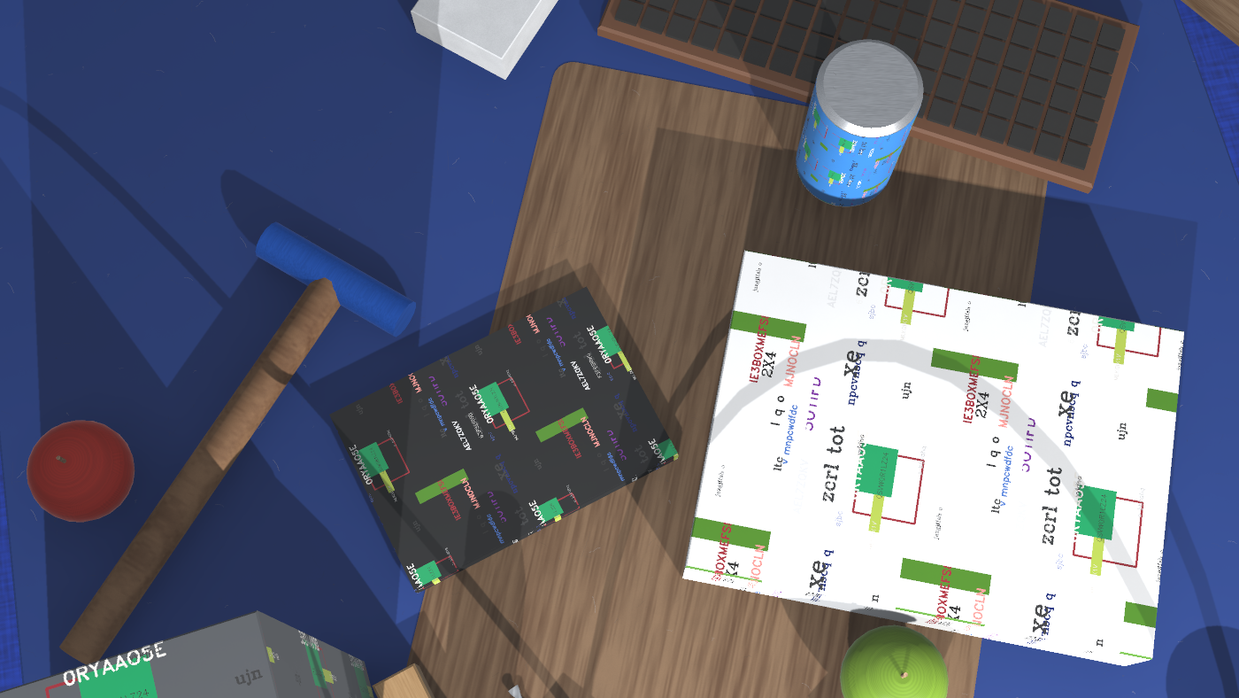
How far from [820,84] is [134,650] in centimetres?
51.7

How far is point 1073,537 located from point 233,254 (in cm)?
57.7

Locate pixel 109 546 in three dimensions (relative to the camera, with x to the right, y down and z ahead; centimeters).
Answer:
(-32.8, 12.7, 96.1)

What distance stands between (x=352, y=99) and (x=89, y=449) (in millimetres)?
303

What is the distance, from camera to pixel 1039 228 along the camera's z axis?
1019mm

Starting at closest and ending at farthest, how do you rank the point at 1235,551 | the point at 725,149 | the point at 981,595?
the point at 981,595
the point at 1235,551
the point at 725,149

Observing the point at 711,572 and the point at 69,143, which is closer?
the point at 711,572

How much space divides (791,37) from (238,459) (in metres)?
0.47

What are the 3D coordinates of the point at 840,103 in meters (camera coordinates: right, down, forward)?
(0.135, -0.150, 0.912)

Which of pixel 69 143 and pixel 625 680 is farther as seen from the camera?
pixel 69 143

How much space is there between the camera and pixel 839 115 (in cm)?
91.0

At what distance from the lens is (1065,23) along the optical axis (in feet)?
3.42

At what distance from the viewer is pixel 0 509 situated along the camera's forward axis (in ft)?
5.89

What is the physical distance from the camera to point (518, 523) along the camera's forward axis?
0.95 m

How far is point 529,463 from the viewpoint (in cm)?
96.2

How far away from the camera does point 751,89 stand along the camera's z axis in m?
1.05

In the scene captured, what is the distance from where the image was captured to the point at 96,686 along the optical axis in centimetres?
65.7
